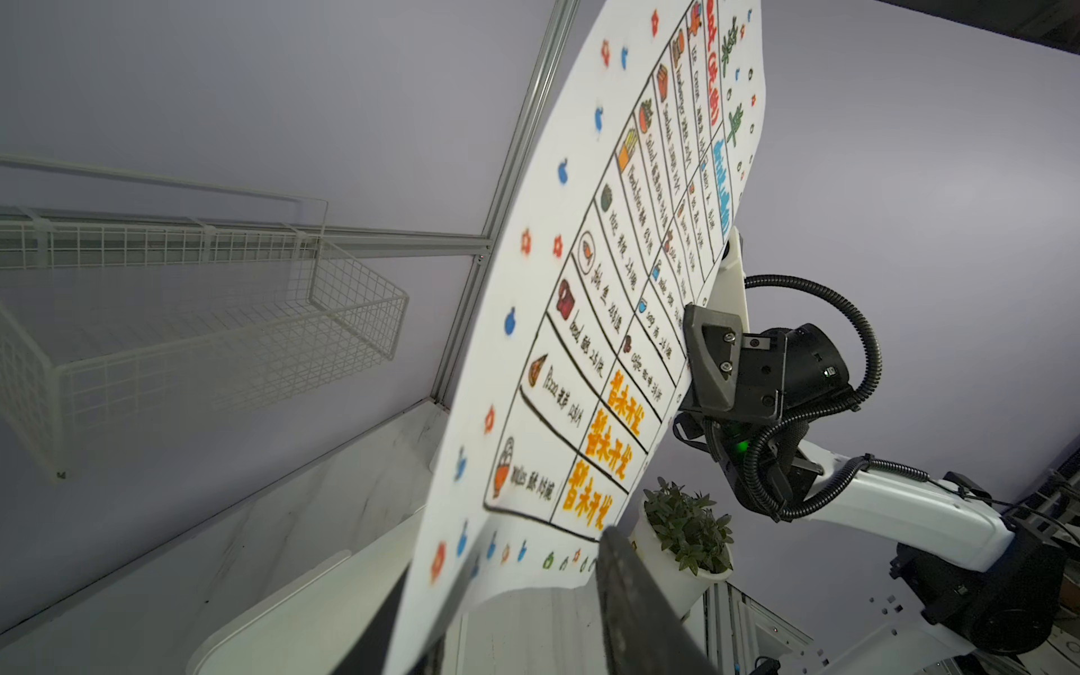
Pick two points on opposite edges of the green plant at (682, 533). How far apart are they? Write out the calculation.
True size ~ 10.0 cm
Edge pixels: (667, 548), (710, 508)
Size in the image = sqrt((710 - 667)**2 + (548 - 508)**2) = 59 px
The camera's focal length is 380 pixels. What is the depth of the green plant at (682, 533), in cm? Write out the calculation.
Depth = focal length * true size / size in the image = 380 * 10.0 / 59 = 64.4 cm
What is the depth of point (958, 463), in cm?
62.2
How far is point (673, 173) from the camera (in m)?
0.154
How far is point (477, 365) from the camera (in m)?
0.070
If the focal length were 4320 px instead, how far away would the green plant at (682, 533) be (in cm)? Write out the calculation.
Depth = focal length * true size / size in the image = 4320 * 10.0 / 59 = 732.2 cm
